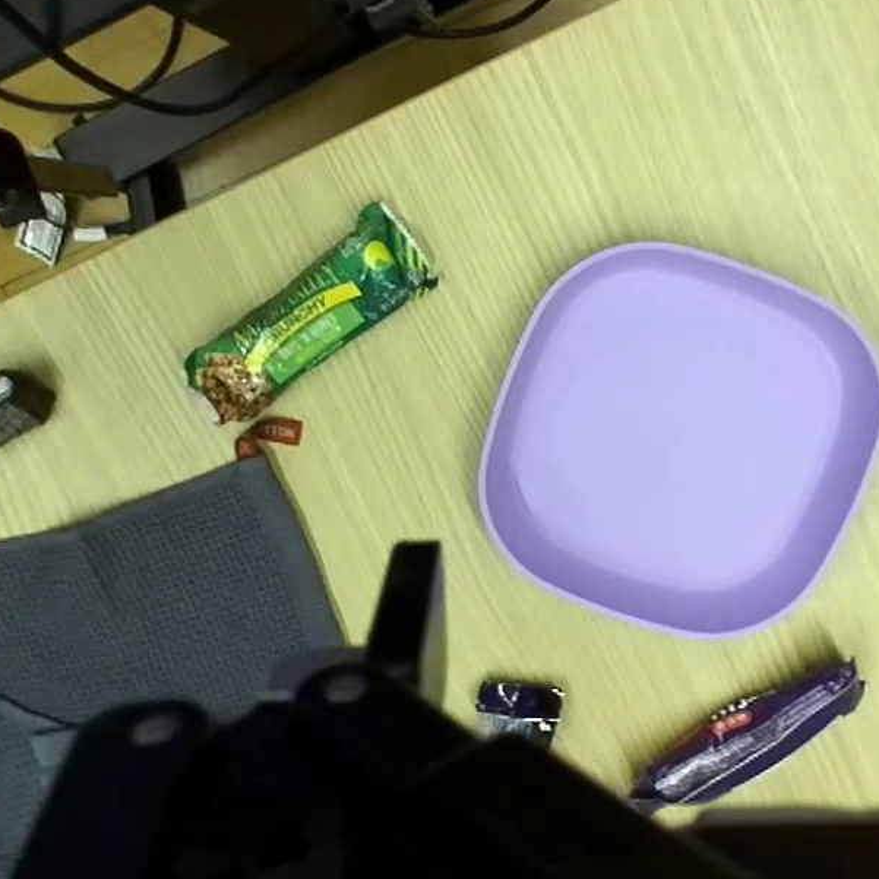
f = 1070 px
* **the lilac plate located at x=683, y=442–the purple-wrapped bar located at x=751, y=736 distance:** 6.2 inches
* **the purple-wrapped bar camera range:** 22.0 inches
